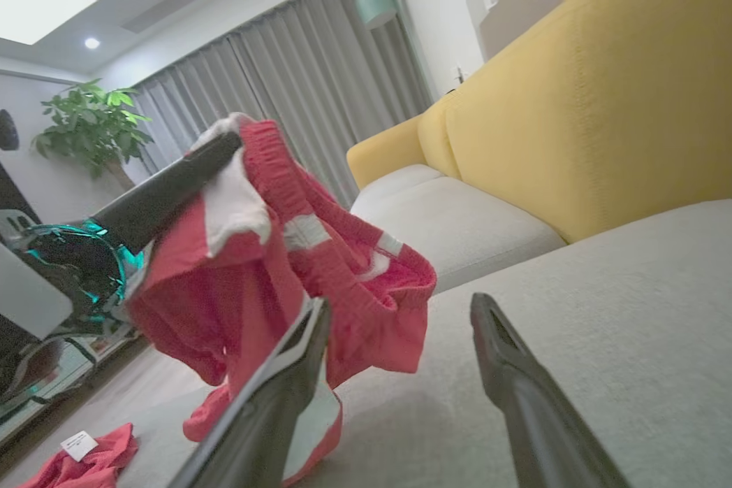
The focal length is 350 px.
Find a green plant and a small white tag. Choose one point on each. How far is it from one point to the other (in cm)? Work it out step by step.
Green plant: pixel (91, 116), depth ~ 260.4 cm
Small white tag: pixel (79, 444), depth ~ 38.7 cm
Difference across the image ~ 250.1 cm
Depth difference = 260.4 - 38.7 = 221.7 cm
Total distance = sqrt(difference across the image**2 + depth difference**2) = sqrt(250.1**2 + 221.7**2) = 334.2 cm
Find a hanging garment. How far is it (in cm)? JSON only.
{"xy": [339, 279], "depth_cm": 19.7}
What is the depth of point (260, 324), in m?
0.186
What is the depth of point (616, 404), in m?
0.219
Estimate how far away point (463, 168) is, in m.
1.464
